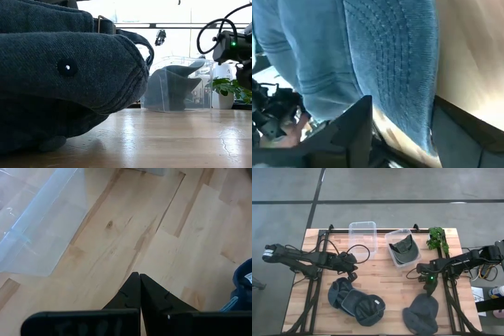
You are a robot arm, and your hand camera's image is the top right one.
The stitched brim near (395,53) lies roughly 3 centimetres from the fingertips.
